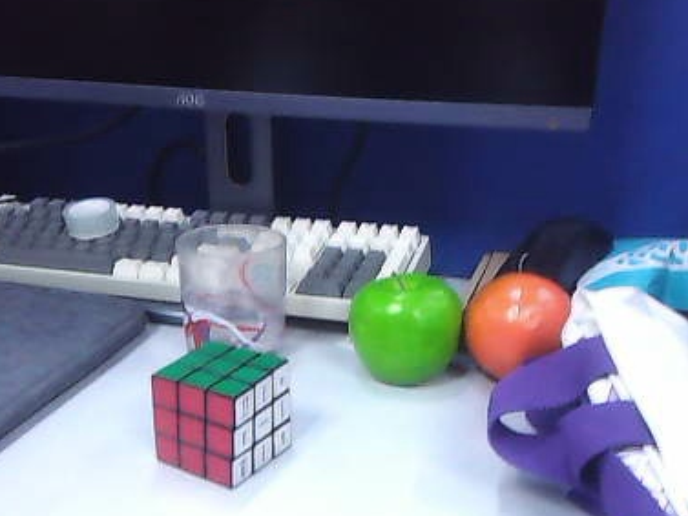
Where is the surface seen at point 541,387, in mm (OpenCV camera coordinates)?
(106, 69, 440)

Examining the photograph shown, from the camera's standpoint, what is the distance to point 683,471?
364 millimetres

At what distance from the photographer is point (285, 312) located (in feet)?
1.998

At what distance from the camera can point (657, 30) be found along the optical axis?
26.53 inches

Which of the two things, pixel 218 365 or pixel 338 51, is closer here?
pixel 218 365

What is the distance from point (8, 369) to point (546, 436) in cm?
34.1

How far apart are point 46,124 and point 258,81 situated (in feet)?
1.020

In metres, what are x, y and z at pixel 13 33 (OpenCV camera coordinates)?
(-0.264, -0.179, 0.685)

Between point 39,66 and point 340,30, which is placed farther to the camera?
point 39,66

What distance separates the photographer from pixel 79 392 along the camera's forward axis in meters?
0.551

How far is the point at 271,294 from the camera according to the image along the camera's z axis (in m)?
0.583

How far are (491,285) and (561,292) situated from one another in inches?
1.82

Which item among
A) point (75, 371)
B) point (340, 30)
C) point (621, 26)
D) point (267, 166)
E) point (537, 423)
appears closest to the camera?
point (537, 423)

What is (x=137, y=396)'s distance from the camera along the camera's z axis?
547 mm

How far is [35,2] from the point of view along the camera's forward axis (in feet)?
2.201

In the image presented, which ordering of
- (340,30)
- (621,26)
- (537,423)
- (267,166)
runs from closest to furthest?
(537,423)
(340,30)
(621,26)
(267,166)

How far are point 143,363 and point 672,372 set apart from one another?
358 millimetres

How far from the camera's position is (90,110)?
0.833 meters

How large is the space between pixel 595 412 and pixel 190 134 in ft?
1.773

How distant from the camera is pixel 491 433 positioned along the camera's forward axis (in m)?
0.432

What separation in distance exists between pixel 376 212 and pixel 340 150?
0.066m

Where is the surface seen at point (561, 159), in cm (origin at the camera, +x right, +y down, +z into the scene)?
(18.8, -8.5, 72.5)

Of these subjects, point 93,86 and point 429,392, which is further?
point 93,86
